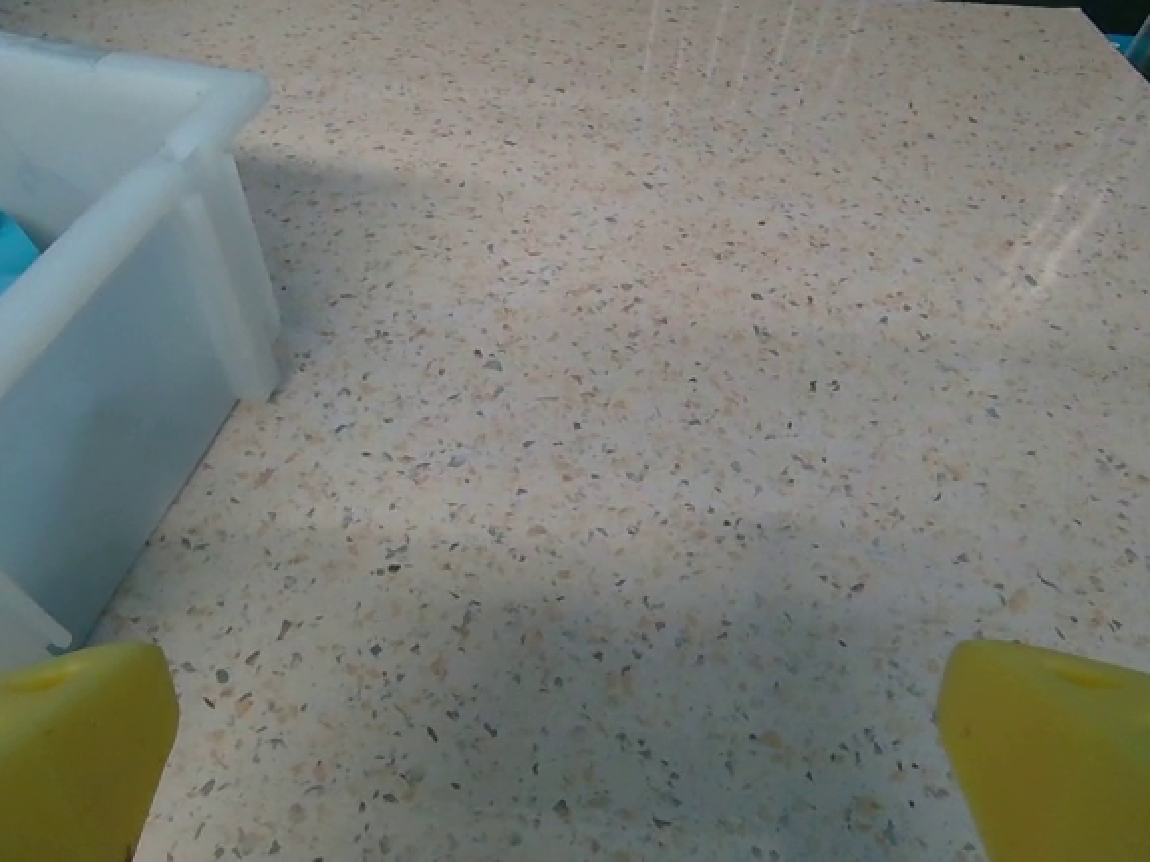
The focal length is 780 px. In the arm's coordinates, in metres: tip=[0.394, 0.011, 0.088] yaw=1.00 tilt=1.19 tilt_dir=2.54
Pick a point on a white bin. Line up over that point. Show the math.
White bin: at (86, 388)
Going straight down, the gripper lands at: (531, 836)
Gap right in the picture ≈ -0.087 m
Gap up in the picture ≈ 0.063 m
Picture right, in the arm's axes = (cos(yaw), sin(yaw)) = (cos(1.00), sin(1.00)) = (0.540, 0.841)
Picture up, in the arm's axes = (-sin(yaw), cos(yaw)) = (-0.841, 0.540)
Move = gap right · picture right + gap up · picture up = -0.087 · (0.540, 0.841) + 0.063 · (-0.841, 0.540) = (-0.100, -0.039) m
New position = tip + move = (0.394, 0.011) + (-0.100, -0.039) = (0.294, -0.028) m
Distance to move = √((-0.100)² + (-0.039)²) = 0.107 m
Already lined up (within 0.02 m)? 0.107 ≥ 0.02, so no
